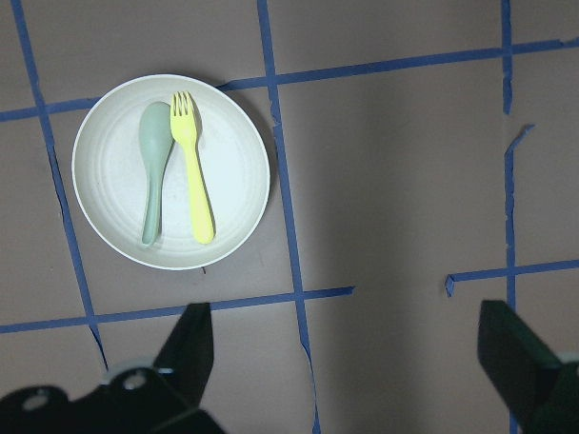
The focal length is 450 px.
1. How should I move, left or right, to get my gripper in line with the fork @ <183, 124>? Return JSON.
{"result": "left"}
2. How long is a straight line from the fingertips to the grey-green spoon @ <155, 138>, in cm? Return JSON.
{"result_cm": 35.6}
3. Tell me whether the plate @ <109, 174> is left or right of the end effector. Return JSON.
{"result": "left"}
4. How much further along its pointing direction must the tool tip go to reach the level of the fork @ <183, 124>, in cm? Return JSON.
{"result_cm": 30.3}
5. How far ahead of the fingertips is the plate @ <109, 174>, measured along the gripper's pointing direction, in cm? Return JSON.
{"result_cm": 31.3}
